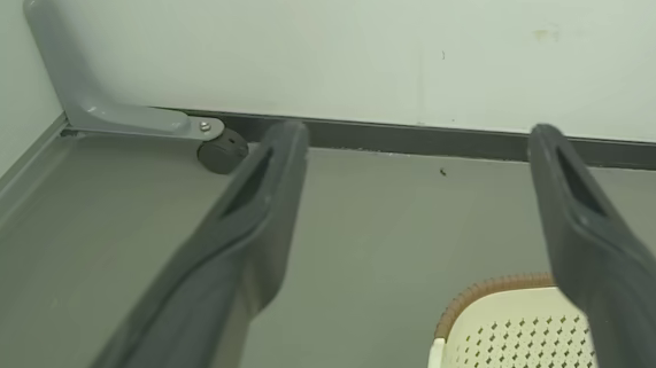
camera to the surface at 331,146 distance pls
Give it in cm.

about 81.2 cm

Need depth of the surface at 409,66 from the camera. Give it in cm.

about 70.3 cm

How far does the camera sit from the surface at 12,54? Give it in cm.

about 67.9 cm

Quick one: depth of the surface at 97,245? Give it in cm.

about 71.4 cm

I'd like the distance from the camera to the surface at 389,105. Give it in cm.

about 75.2 cm

